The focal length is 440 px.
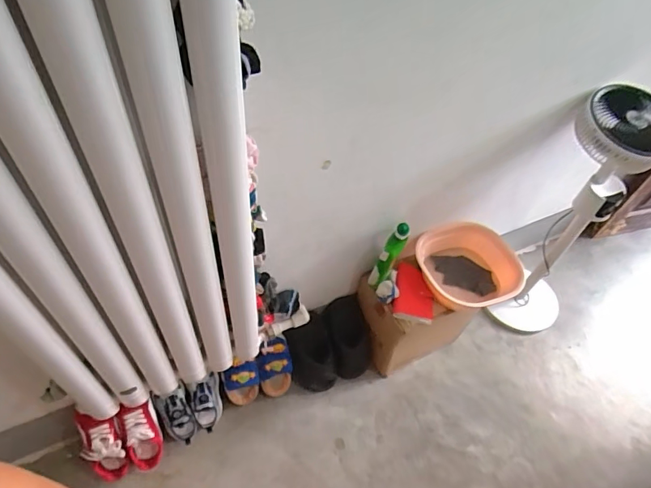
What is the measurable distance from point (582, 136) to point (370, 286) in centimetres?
66.2

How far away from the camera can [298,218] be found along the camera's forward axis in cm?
98.4

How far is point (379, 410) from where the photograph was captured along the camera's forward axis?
1348 mm

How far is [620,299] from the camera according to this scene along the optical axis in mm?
1846

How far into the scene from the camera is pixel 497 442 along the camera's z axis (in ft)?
4.36

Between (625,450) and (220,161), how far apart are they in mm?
1499

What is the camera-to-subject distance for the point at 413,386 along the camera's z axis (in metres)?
1.42

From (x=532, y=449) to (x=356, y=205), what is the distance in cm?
95.7

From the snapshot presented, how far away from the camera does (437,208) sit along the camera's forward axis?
125.4 centimetres

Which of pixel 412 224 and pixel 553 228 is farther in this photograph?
pixel 553 228

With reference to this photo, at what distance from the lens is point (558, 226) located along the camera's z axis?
1649 millimetres

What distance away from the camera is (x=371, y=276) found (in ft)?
4.09

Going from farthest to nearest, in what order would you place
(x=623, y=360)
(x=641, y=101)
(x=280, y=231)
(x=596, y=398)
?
(x=623, y=360) > (x=596, y=398) > (x=641, y=101) > (x=280, y=231)

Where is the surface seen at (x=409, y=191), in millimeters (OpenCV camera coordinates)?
(203, -125, 1093)

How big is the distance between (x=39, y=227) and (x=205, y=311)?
43.9 cm

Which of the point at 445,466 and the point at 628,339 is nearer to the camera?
the point at 445,466

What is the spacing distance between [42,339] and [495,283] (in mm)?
1119

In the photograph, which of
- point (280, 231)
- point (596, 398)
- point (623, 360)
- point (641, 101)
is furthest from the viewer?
point (623, 360)

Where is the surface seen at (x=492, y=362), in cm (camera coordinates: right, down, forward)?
(57.2, 40.9, 151.4)

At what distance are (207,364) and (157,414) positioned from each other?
24.2cm

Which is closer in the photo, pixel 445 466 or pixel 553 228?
pixel 445 466

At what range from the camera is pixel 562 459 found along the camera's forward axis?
4.384 feet

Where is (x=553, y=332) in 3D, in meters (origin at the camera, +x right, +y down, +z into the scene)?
(0.837, 0.327, 1.640)
